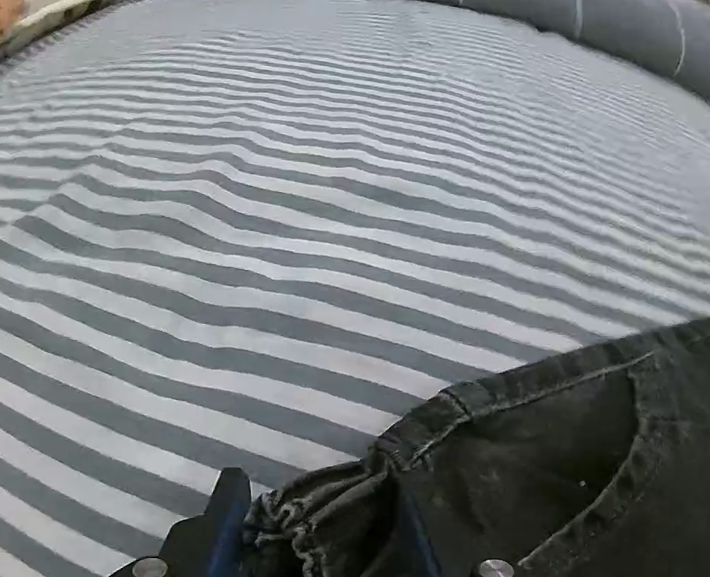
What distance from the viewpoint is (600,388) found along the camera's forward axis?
14.8 cm

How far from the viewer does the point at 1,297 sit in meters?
0.16

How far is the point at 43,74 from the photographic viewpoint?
0.34 m

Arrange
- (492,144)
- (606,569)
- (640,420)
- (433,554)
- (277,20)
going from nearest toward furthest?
(433,554) → (606,569) → (640,420) → (492,144) → (277,20)

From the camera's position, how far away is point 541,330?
176 mm

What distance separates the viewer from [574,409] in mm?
141

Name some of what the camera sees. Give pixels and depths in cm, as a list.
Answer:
- striped bed (243,227): 19.5 cm

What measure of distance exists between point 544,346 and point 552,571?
8.7 cm

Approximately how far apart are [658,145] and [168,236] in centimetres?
41.1

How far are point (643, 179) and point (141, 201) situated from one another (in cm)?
32.7

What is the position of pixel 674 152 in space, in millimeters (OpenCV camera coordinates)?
(301, -140, 355)

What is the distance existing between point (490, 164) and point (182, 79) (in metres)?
0.23

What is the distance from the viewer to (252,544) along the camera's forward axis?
98 mm

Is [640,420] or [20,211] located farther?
[20,211]

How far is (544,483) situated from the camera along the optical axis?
12.4 centimetres

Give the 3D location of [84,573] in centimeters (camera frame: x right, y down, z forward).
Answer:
(-7.4, 7.6, 9.5)

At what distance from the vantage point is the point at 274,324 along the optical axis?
0.16 metres

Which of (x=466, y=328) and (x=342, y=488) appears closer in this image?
(x=342, y=488)
